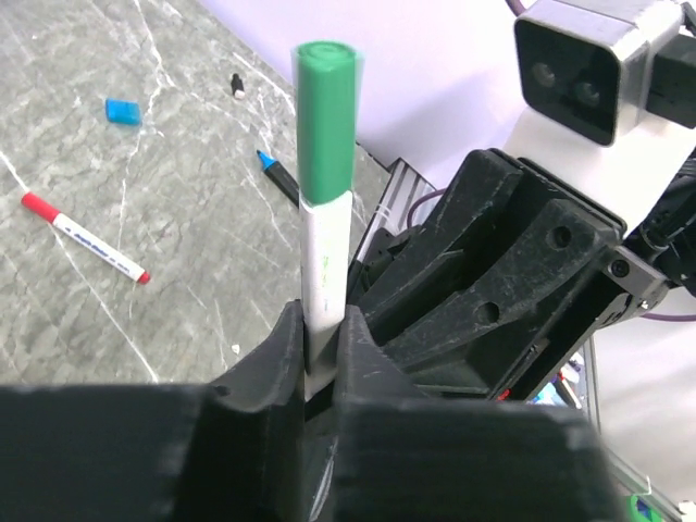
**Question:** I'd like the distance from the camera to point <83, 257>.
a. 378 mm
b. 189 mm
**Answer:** a.

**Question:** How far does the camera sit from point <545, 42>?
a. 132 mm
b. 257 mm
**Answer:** a.

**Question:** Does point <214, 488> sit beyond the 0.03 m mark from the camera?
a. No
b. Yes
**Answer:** b.

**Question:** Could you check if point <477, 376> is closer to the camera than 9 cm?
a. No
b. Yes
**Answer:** a.

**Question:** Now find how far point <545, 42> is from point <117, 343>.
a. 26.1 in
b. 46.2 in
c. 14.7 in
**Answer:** c.

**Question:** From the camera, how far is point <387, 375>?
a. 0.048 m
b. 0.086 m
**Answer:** b.

